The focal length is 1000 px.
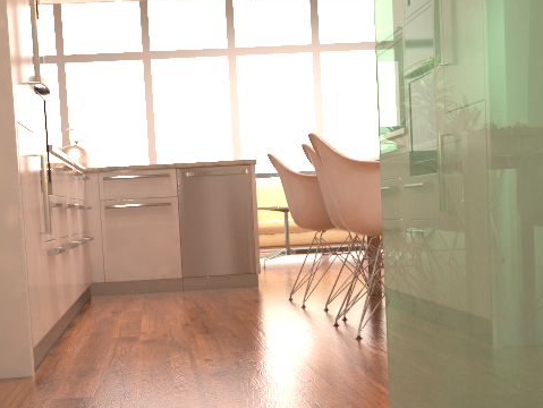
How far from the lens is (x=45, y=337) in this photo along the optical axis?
407 cm

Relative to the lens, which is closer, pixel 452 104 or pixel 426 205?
pixel 452 104

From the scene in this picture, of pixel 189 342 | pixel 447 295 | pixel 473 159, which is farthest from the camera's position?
pixel 189 342

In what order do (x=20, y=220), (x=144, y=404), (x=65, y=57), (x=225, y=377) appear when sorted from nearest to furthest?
(x=144, y=404) → (x=225, y=377) → (x=20, y=220) → (x=65, y=57)

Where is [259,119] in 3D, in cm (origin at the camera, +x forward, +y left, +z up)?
(1225, 16, 101)

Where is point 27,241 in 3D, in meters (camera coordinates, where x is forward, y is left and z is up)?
(3.58, 0.88, -0.14)

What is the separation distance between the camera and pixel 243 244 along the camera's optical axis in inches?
278

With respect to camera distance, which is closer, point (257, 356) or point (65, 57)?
point (257, 356)

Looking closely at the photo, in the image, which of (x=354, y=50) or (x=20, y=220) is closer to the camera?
(x=20, y=220)

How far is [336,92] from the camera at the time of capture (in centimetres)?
1237

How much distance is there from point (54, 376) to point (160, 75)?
895 centimetres

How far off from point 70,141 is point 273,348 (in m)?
8.54

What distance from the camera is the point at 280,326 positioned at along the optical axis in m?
4.61

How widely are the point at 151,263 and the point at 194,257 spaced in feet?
1.00

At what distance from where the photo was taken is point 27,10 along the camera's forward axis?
4119mm

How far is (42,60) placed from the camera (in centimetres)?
457

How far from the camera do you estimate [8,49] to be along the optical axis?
11.4ft

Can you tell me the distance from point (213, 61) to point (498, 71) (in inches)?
442

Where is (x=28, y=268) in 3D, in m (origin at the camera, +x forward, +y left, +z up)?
(3.56, 0.87, -0.23)

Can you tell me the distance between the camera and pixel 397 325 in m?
1.62

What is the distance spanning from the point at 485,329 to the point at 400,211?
0.41 m

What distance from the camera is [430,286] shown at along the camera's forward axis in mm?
1415

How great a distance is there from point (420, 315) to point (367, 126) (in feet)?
36.2
